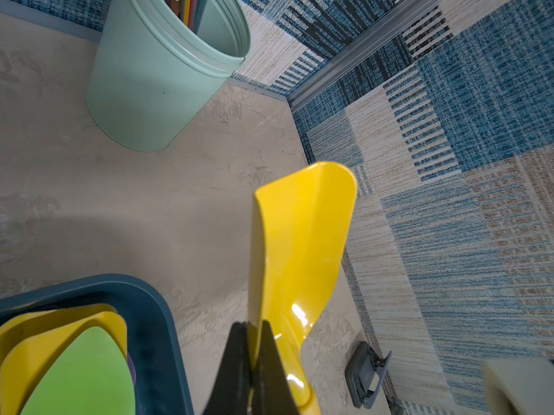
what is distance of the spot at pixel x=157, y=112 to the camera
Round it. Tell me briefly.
The spot at pixel x=157, y=112 sits 22 cm from the camera.
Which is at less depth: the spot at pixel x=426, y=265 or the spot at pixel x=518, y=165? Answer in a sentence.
Of the spot at pixel x=426, y=265 and the spot at pixel x=518, y=165, the camera is closer to the spot at pixel x=518, y=165.
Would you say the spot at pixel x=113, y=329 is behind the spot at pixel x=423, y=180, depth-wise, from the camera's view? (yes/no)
No
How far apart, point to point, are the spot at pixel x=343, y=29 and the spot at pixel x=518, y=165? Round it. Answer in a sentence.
distance from the spot at pixel x=343, y=29 to the spot at pixel x=518, y=165 is roughly 38 cm
